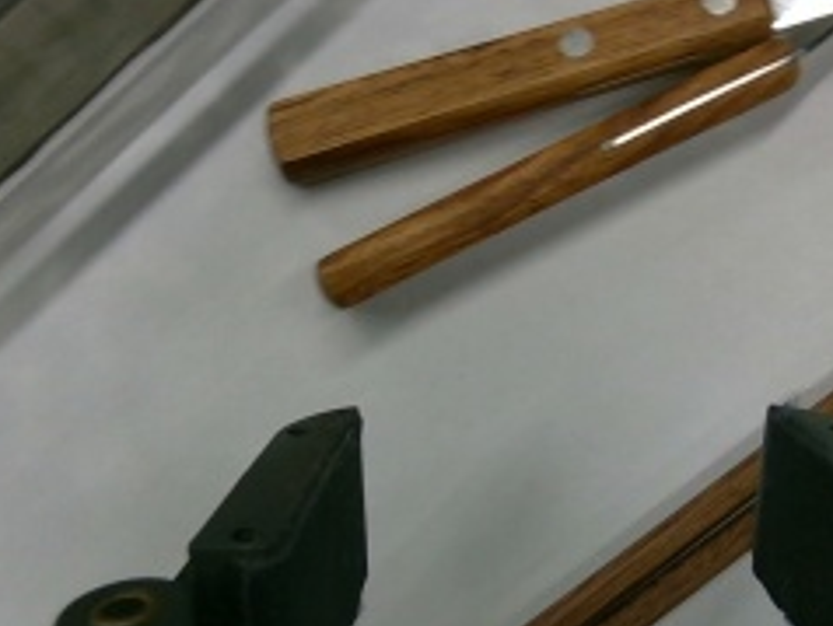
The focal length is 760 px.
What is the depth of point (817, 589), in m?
0.08
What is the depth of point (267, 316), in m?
0.15
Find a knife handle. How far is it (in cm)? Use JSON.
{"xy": [754, 75], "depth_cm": 14.1}
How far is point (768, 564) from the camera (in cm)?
9.0
